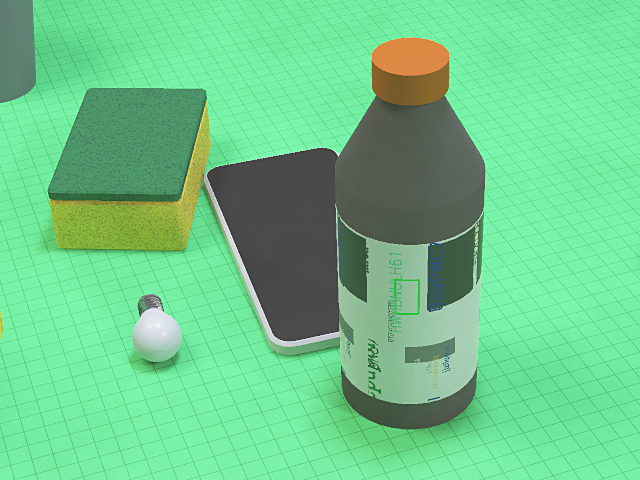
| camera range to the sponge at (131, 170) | 728 mm |
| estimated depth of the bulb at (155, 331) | 650 mm |
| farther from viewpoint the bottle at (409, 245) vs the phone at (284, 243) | the phone |
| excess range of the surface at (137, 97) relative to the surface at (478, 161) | 217 mm |
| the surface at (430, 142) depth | 552 mm |
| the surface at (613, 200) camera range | 758 mm |
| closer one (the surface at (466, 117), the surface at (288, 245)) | the surface at (288, 245) |
